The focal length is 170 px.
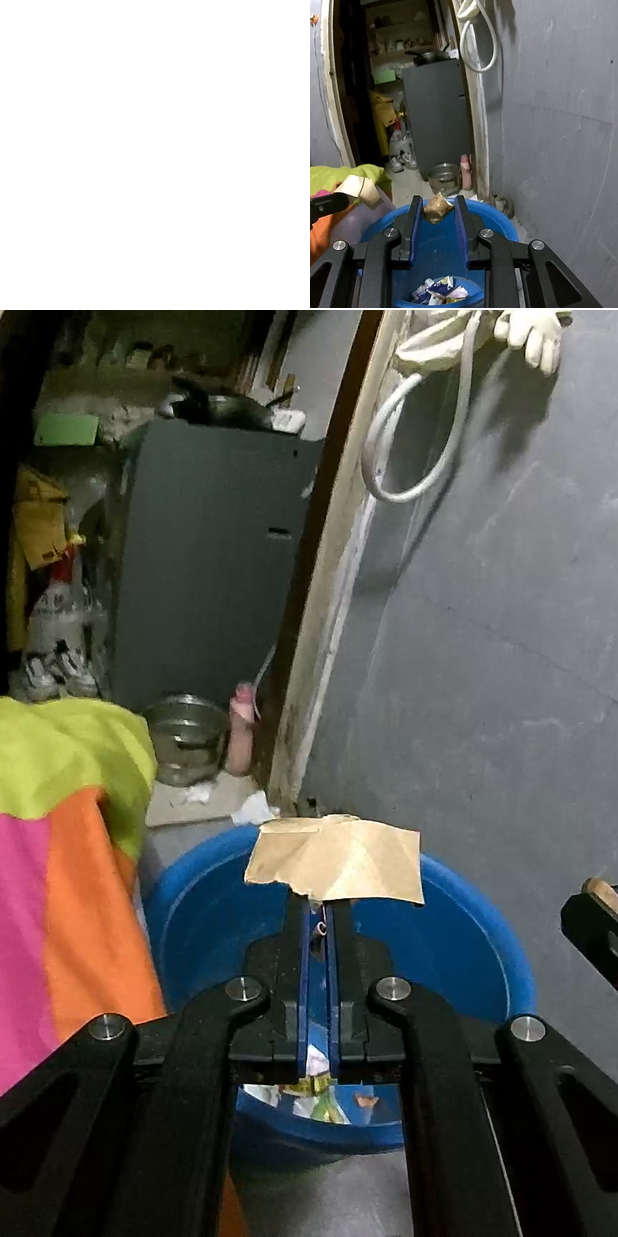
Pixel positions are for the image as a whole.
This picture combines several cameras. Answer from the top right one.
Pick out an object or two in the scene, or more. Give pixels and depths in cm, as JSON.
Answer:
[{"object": "floor", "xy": [410, 185], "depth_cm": 123.7}, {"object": "blue tub", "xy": [495, 222], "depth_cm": 29.1}]

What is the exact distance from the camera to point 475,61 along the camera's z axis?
72.3cm

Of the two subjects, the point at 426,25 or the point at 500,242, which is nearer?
the point at 500,242

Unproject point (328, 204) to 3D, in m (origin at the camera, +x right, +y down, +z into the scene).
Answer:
(-0.116, 0.045, 0.108)

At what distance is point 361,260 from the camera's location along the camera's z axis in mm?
54

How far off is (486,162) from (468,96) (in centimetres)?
35.5

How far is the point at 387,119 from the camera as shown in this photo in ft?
5.080

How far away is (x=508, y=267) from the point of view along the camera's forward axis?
0.054 meters

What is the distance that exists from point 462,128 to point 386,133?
88.3 cm

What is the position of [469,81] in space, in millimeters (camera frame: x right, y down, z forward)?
(35, -359, 791)

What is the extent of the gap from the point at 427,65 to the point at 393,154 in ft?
3.140

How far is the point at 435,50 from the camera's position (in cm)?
117.9

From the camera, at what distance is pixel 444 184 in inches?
40.78

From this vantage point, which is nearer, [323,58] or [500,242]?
[500,242]

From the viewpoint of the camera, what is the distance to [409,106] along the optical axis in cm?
104.1

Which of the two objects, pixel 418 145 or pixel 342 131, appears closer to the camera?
pixel 342 131

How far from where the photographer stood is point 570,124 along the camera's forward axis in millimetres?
417

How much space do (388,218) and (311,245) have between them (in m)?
0.191
